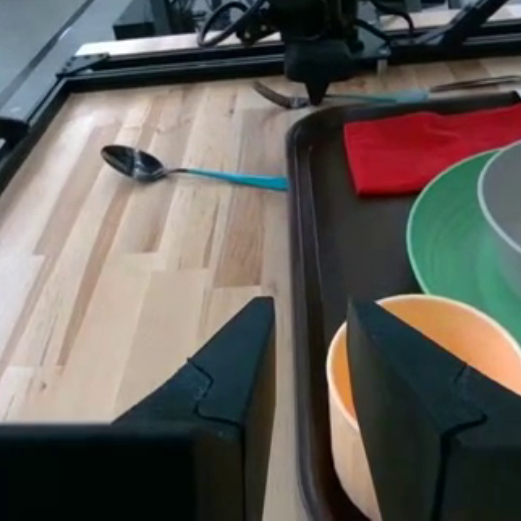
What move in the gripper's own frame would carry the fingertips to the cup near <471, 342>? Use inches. 3.4 to the right / 3.1 down / 4.9 forward
